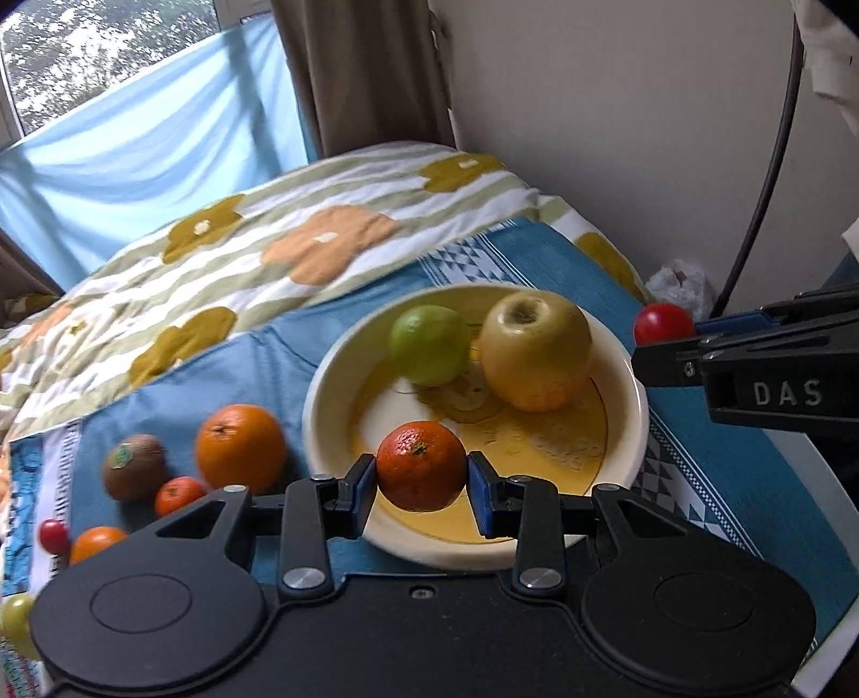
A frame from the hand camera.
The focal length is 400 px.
Question: Judging by the image, how wide do you think the green fruit at (430, 337) is (meters)? A rough figure will do. Format: JSON
Answer: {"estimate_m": 0.05}

Question: From where this photo was taken, how far away is the green fruit at (430, 337) (meters)? A rough figure will do. Format: JSON
Answer: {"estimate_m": 0.24}

Question: How far is the blue cloth at (207, 124) from where the picture was taken (meters)? A rough figure will do. Format: JSON
Answer: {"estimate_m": 1.11}

Question: How far away does the kiwi sit from the point where this was shot (meters)? A rough figure will do. Format: JSON
Answer: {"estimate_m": 0.23}

